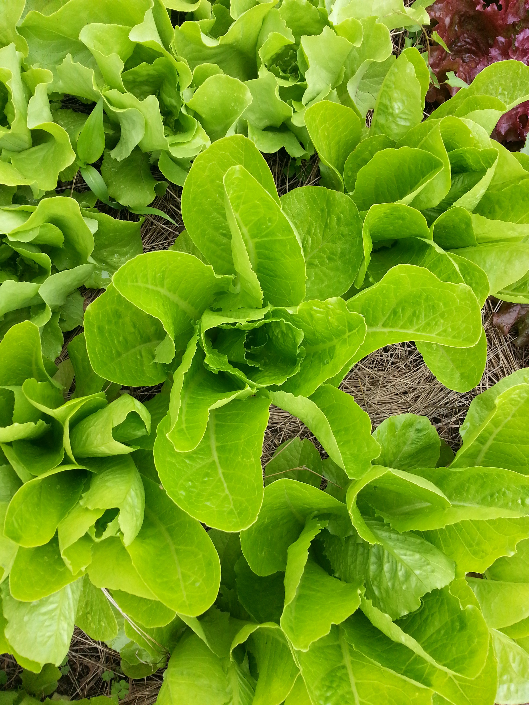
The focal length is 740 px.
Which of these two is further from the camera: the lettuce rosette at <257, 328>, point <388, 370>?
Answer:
Point <388, 370>
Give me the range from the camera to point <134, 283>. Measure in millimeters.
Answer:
492 millimeters
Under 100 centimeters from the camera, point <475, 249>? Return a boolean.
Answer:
True
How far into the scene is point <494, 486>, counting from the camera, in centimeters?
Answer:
57.3 centimeters
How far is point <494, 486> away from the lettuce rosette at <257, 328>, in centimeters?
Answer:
22.0 centimeters
